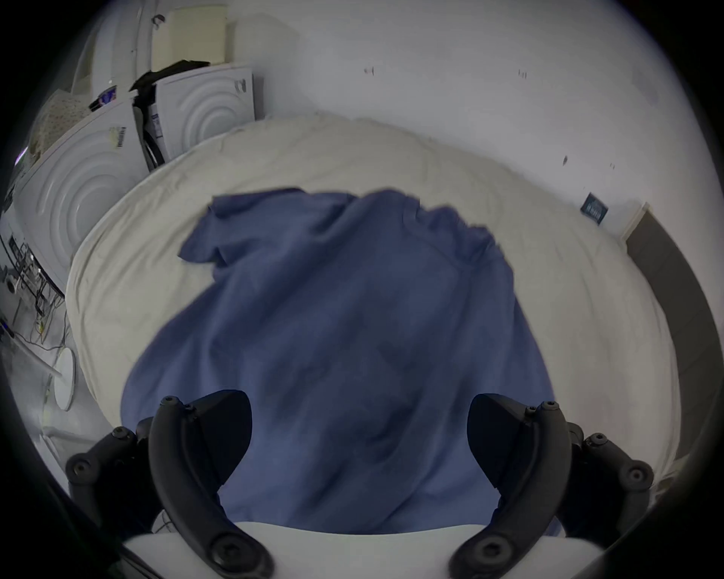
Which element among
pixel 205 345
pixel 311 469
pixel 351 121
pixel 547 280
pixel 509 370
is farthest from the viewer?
pixel 351 121

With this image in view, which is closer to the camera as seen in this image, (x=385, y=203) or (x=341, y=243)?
(x=341, y=243)

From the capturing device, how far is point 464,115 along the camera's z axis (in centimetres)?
65.0

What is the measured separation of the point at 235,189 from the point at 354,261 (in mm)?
255

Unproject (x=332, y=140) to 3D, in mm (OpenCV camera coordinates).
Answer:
(-79, -403, 480)

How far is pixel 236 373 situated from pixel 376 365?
112 millimetres

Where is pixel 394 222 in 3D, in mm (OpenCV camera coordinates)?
(41, -85, 259)

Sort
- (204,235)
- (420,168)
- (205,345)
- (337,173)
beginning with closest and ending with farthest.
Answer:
(205,345)
(204,235)
(337,173)
(420,168)

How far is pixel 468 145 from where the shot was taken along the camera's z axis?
744mm

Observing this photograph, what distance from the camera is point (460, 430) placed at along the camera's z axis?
0.13 meters

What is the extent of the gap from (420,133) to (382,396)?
1.05 meters

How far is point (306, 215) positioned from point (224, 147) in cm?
51.5

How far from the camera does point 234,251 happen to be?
0.20m

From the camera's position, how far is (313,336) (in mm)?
167

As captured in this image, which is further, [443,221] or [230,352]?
[443,221]

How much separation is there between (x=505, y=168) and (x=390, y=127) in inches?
19.46

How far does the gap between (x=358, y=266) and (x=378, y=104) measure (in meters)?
0.99

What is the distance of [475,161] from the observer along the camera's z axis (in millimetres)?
563

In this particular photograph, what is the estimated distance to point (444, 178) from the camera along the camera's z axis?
0.39 m

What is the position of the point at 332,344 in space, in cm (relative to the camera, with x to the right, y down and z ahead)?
(-2.4, 4.3, 16.6)

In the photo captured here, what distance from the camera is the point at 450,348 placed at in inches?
6.96

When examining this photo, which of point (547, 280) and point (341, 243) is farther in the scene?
point (547, 280)

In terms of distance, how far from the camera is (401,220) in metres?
0.26
